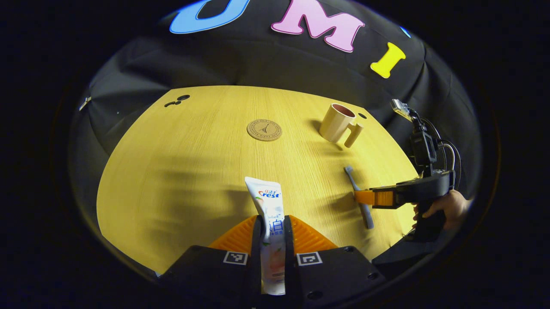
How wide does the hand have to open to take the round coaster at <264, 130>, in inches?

I'd estimate 3.7 in.

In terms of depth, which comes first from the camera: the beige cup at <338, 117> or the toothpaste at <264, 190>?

Pretty sure it's the toothpaste.

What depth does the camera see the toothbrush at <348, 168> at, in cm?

Close to 32.1 cm.

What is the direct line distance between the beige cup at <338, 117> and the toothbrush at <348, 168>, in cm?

15.4 cm or so.

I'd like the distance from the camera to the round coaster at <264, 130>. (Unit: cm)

Maybe 36.2 cm.

